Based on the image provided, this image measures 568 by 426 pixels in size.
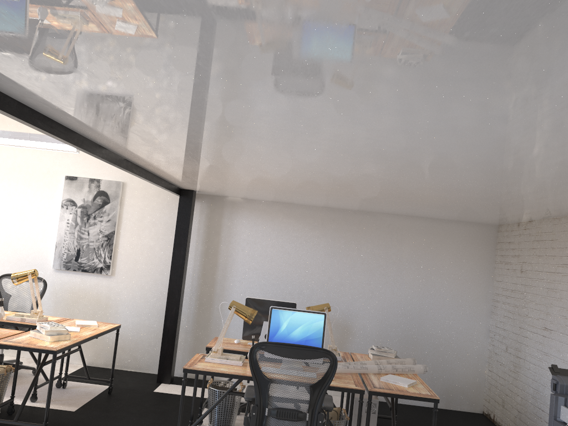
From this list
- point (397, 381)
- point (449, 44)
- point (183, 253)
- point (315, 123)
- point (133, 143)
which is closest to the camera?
point (449, 44)

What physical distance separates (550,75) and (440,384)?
522 cm

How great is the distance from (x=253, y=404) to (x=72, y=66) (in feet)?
13.4

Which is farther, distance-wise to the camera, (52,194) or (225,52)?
(52,194)

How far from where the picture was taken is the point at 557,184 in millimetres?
3104

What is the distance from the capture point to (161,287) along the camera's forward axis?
6147 millimetres

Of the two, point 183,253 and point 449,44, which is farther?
point 183,253

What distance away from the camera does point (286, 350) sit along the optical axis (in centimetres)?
322

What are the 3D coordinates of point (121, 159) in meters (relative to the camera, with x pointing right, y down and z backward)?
(-1.29, -0.48, -3.90)

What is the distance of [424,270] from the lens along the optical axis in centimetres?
605

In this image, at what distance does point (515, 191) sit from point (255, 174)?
77.7 inches

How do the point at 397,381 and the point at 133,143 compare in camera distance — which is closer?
the point at 133,143

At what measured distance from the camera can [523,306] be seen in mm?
5151

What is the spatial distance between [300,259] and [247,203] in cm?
97

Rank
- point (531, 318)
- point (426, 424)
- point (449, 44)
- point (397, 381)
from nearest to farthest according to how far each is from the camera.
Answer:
point (449, 44) < point (397, 381) < point (531, 318) < point (426, 424)

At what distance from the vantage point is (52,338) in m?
4.08

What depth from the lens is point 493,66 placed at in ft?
4.71

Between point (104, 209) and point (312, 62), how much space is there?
521 cm

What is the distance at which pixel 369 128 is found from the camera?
2270 mm

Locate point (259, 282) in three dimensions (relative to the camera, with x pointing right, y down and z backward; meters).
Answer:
(-0.30, 0.77, -6.11)

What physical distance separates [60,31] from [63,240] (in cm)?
516

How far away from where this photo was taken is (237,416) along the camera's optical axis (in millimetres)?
4884

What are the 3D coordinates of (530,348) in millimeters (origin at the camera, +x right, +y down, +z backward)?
(2461, 1281, -4920)
